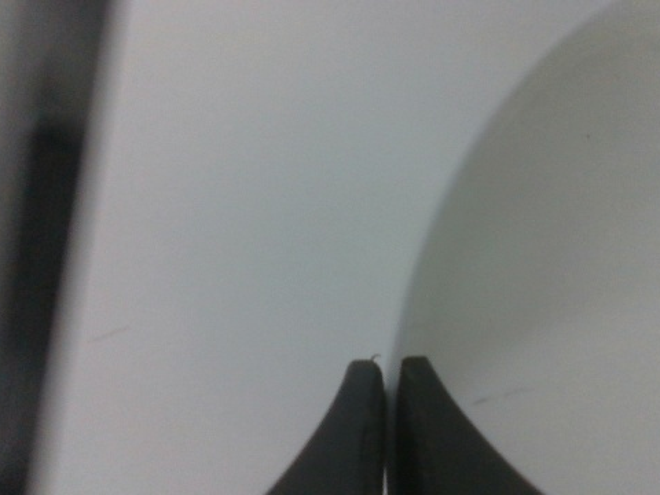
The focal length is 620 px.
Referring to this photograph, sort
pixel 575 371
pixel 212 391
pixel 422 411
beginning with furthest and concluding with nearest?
pixel 212 391
pixel 575 371
pixel 422 411

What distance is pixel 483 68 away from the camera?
0.274 meters

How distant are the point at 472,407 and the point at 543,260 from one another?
0.134 ft

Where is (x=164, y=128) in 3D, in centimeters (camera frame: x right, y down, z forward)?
(-7.1, -5.1, 27.5)

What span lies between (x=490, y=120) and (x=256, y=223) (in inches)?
4.41

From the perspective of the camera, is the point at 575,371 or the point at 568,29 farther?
the point at 568,29

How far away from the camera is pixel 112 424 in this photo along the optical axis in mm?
266

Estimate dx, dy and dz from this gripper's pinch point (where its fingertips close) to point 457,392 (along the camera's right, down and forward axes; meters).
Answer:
(0.019, 0.007, 0.034)

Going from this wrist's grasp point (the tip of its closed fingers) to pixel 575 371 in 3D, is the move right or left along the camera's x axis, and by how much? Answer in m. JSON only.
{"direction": "right", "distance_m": 0.049}

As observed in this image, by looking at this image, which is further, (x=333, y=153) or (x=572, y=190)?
(x=333, y=153)

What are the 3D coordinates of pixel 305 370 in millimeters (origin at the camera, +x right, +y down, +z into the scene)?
(-10, 52, 265)

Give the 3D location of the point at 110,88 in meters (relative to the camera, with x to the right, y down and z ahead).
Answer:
(-0.094, -0.069, 0.278)

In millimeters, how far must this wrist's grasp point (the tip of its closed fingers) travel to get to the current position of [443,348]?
37

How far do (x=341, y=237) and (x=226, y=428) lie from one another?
0.093 m

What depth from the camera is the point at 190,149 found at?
274mm

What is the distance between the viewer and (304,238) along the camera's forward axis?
26.8 cm

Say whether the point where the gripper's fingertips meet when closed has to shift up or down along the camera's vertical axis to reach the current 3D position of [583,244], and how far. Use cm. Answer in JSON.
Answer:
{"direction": "up", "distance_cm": 3.0}

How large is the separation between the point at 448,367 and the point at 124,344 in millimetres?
164

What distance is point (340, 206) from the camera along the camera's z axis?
26.9cm

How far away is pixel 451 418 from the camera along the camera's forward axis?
9.0 centimetres

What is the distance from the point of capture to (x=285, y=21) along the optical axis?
0.909 feet

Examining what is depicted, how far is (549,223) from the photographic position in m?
0.154

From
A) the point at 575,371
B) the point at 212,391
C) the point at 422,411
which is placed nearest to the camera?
the point at 422,411

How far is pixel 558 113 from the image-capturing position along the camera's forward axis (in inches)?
6.17

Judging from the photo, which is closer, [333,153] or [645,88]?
[645,88]

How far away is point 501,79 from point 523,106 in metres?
0.123
